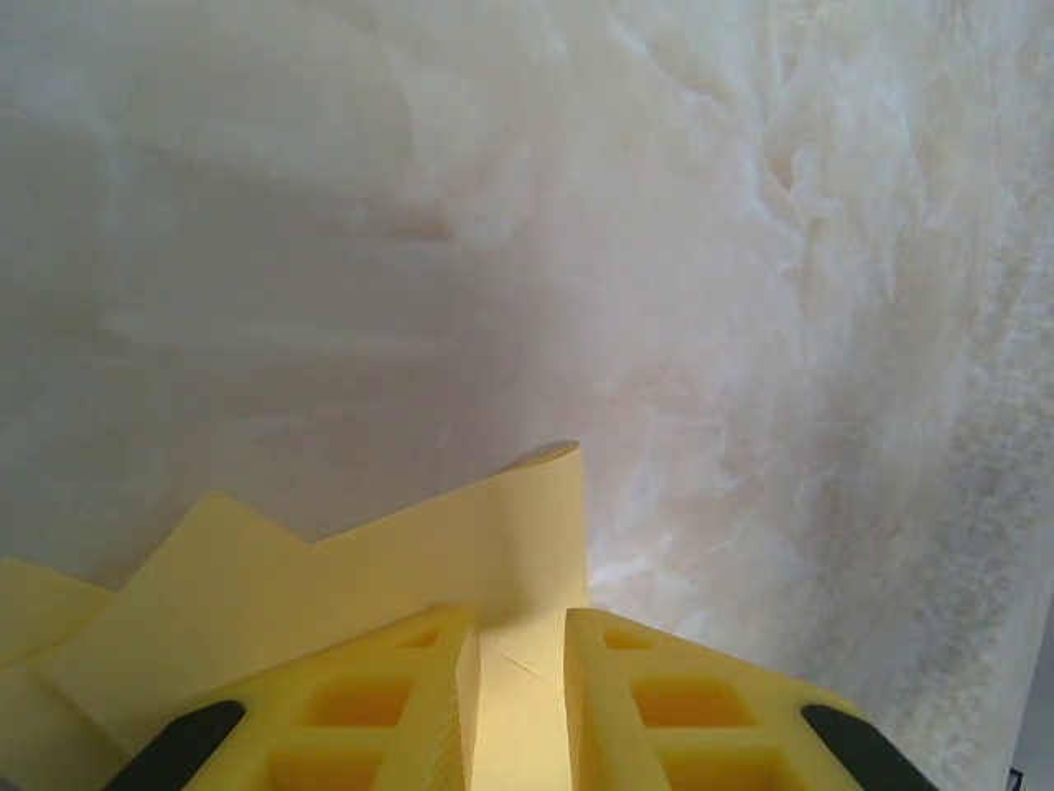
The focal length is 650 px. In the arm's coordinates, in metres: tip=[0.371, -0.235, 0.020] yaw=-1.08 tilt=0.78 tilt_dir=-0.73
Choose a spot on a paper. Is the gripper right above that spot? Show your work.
Paper: pixel (414, 559)
Where the gripper would land: (495, 621)
Offset right in the picture ≈ -0.013 m
Offset up in the picture ≈ 0.015 m
Picture right, in the arm's axes = (cos(yaw), sin(yaw)) = (cos(-1.08), sin(-1.08)) = (0.471, -0.882)
Picture up, in the arm's axes = (-sin(yaw), cos(yaw)) = (0.882, 0.471)
Move = offset right × picture right + offset up × picture up = -0.013 × (0.471, -0.882) + 0.015 × (0.882, 0.471) = (0.007, 0.019) m
New position = tip + move = (0.371, -0.235) + (0.007, 0.019) = (0.378, -0.216) m
Distance to move = √(0.007² + 0.019²) = 0.02025 m
Lined up (within 0.02 m)? 0.02025 ≥ 0.02, so no
